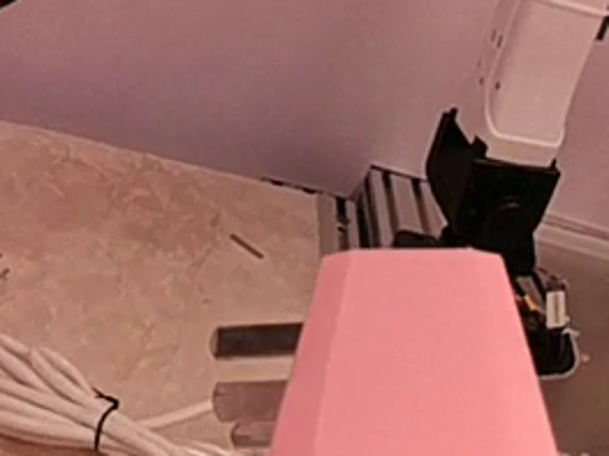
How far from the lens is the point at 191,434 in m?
0.430

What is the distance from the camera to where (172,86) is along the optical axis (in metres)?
0.724

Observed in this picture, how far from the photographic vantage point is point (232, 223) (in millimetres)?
620

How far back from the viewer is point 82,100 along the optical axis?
72.9cm

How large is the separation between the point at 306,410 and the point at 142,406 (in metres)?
0.370

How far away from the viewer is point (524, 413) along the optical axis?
0.083 m

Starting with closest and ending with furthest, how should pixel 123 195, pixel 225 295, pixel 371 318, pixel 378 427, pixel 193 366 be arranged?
pixel 378 427, pixel 371 318, pixel 193 366, pixel 225 295, pixel 123 195

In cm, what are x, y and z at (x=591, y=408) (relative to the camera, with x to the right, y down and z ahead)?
(20.3, 12.8, 54.8)

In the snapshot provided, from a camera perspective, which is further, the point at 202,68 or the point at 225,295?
the point at 202,68

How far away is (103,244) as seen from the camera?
55.4 centimetres

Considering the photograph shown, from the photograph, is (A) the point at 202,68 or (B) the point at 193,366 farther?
(A) the point at 202,68

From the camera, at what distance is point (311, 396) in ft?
0.298

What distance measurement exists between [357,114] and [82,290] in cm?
33.2

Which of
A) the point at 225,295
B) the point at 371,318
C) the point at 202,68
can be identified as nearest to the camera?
the point at 371,318

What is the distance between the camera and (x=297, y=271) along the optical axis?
592 millimetres

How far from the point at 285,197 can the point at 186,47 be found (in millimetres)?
163

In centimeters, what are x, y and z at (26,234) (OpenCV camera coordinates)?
(-18.9, 0.3, 53.6)

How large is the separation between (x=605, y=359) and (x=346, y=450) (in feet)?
1.892

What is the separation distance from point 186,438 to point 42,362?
0.087 meters

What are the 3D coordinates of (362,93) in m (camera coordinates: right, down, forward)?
(0.051, -0.121, 0.730)

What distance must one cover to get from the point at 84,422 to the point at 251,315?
0.162 metres

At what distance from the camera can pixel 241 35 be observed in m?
0.700

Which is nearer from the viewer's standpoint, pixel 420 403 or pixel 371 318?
pixel 420 403
